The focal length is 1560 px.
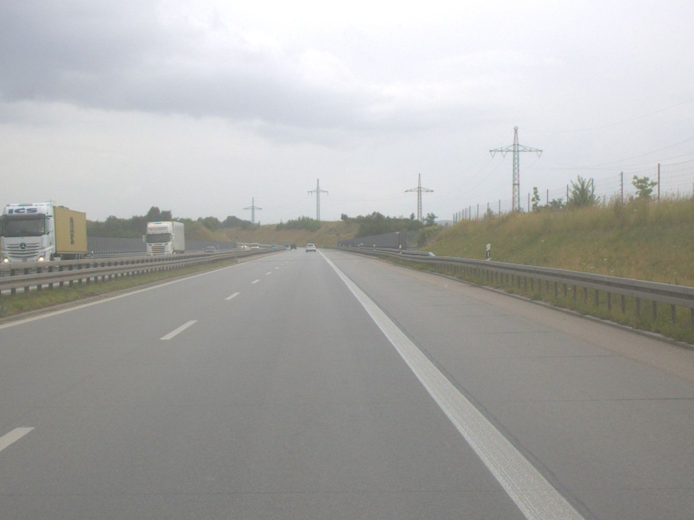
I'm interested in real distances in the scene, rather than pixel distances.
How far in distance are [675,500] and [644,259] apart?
29.5 metres

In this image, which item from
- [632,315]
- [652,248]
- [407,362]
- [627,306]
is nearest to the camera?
[407,362]

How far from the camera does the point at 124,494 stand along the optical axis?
9.42 metres

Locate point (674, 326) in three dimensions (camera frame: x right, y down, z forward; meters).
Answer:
(5.32, 1.08, 25.38)

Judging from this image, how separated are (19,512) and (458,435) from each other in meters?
4.42

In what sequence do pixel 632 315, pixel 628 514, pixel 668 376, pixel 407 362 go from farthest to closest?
1. pixel 632 315
2. pixel 407 362
3. pixel 668 376
4. pixel 628 514

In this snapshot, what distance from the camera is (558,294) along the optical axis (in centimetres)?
3825

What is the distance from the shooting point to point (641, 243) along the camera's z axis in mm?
41067

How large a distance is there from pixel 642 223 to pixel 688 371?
27566mm

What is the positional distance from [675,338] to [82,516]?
55.7 ft

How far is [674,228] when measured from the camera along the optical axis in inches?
1575

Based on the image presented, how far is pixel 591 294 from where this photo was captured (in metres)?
36.6

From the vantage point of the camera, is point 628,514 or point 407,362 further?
point 407,362

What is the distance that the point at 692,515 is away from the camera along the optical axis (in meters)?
8.77

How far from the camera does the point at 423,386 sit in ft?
53.8

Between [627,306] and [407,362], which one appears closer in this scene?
[407,362]

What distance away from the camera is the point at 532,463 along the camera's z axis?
1080 cm

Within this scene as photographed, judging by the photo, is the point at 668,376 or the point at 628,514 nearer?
the point at 628,514

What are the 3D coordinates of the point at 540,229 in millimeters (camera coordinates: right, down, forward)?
(7901, -1231, 63600)

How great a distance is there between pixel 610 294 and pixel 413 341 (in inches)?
357

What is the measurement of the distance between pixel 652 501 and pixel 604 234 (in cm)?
4120

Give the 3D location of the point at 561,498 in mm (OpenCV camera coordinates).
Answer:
(1284, 1421, 9335)

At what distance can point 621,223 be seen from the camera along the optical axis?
48.4 m
